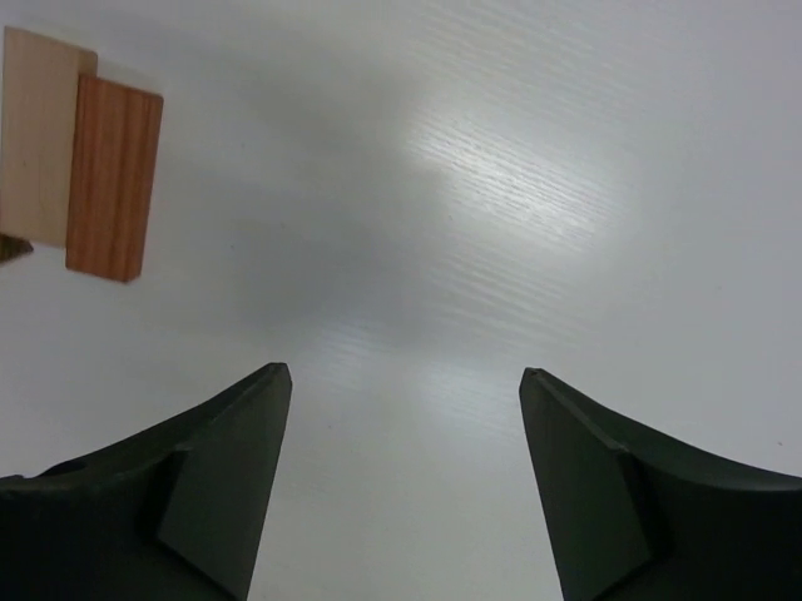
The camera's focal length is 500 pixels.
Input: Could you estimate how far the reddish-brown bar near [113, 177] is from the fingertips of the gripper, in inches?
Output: 6.6 inches
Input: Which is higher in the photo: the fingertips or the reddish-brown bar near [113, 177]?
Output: the reddish-brown bar near [113, 177]
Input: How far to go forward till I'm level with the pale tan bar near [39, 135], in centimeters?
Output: 11.5 centimeters
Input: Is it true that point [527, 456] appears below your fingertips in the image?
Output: yes
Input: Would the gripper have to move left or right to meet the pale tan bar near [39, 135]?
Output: left
